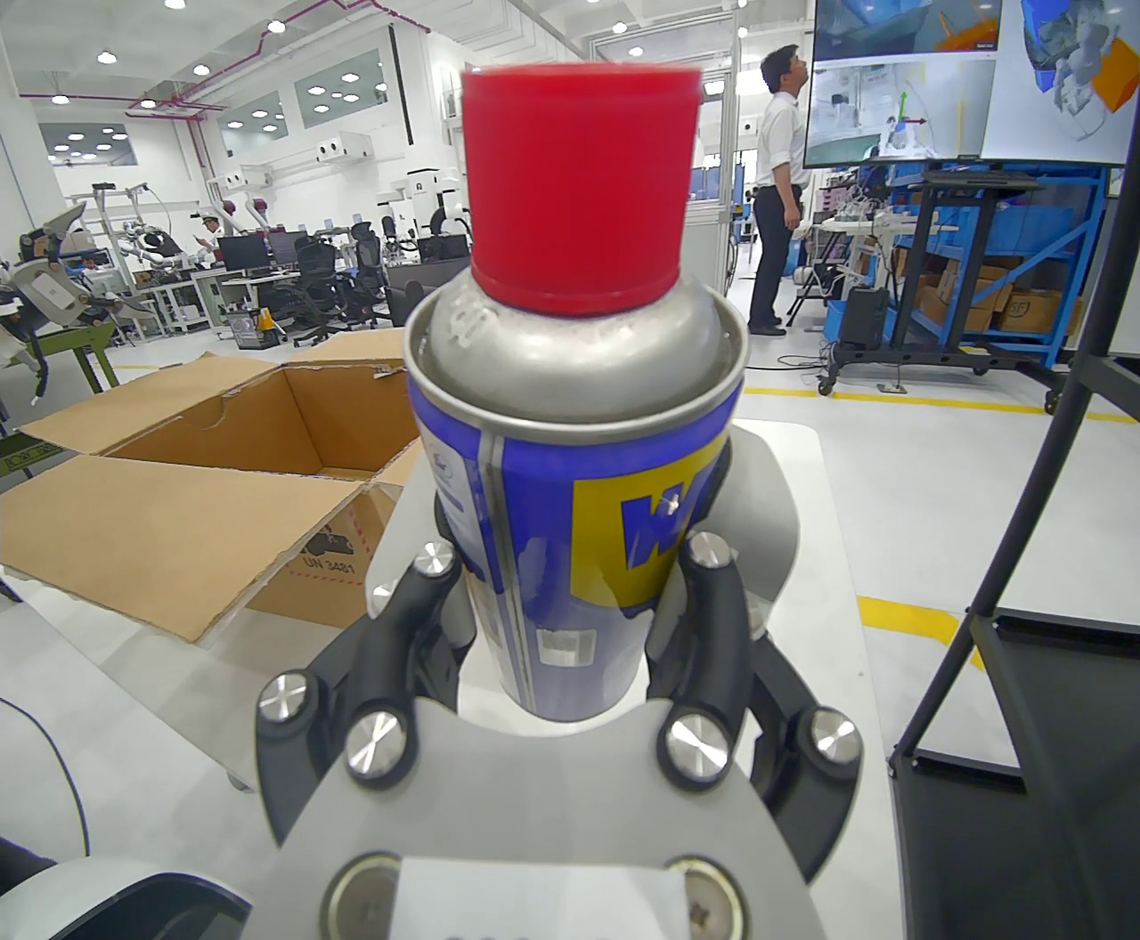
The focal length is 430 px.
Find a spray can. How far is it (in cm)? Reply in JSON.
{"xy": [575, 383], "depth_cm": 6.5}
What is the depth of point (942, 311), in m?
2.24
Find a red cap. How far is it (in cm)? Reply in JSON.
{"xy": [580, 158], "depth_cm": 5.3}
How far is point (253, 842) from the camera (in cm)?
72.4
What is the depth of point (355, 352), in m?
0.53
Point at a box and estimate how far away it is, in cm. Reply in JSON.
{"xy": [219, 484], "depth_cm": 27.5}
